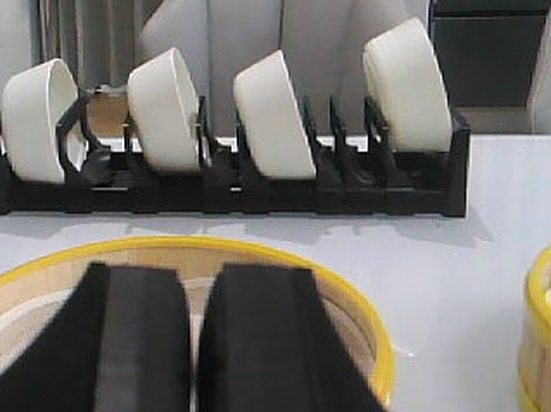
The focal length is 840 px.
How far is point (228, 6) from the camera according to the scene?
157.0cm

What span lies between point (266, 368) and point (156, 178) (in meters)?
0.650

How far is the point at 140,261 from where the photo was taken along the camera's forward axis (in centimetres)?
51.7

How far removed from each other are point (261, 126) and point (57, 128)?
0.578ft

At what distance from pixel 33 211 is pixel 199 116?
0.175 metres

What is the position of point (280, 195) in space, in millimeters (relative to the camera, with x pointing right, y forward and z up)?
(4, 715, 9)

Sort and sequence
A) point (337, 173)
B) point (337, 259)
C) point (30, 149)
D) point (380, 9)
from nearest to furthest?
1. point (337, 259)
2. point (30, 149)
3. point (337, 173)
4. point (380, 9)

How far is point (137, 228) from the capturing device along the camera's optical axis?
69.1cm

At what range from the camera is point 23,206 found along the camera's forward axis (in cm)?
71.4

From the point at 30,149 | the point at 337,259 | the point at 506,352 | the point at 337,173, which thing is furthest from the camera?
the point at 337,173

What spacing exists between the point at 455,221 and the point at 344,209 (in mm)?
90

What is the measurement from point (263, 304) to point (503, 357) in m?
0.446

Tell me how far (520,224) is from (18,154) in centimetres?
41.9

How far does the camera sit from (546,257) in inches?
19.83

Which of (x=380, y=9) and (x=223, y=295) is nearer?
(x=223, y=295)

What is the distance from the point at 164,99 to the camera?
0.706 m

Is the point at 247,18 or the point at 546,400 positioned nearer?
the point at 546,400

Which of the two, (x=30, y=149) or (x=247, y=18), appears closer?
(x=30, y=149)

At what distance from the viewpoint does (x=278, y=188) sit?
2.350 feet

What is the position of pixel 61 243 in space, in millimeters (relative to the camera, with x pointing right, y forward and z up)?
(-169, 660, -30)

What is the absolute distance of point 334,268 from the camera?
2.073 ft

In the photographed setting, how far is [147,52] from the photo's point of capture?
1.505 metres

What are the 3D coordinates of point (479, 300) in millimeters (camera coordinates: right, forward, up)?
(134, 589, -62)
